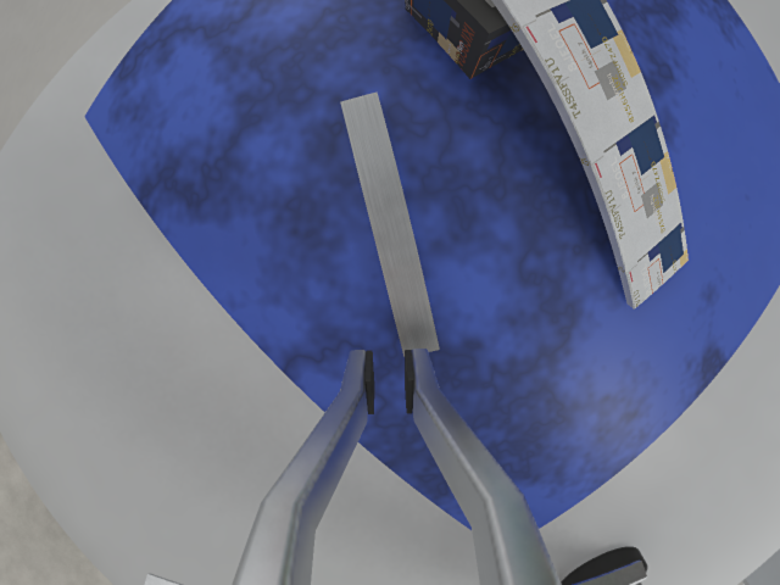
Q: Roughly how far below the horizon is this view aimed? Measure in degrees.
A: 78
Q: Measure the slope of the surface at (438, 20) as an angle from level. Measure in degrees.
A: 90
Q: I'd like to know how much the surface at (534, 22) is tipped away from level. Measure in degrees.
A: 18
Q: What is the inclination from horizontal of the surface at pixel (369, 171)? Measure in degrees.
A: 0
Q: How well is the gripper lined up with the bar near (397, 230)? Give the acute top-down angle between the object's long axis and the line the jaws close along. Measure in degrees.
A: 78
